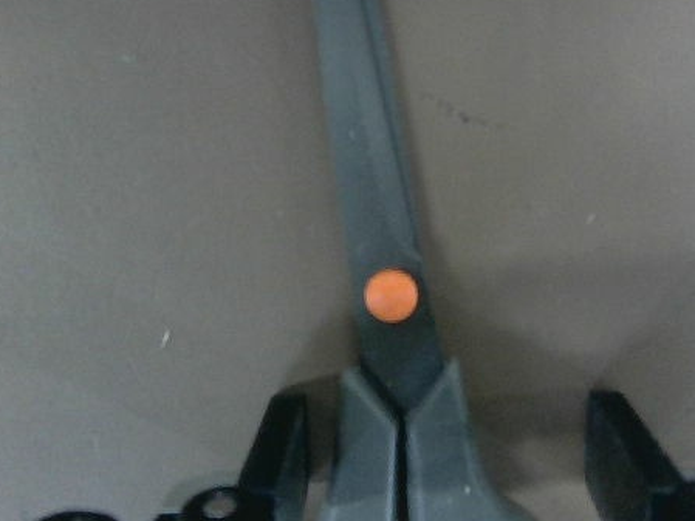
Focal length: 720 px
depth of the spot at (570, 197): 5.4in
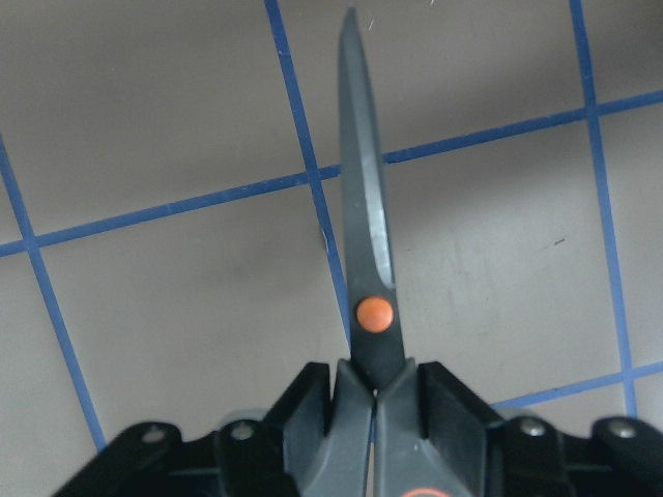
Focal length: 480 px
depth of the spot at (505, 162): 16.1in
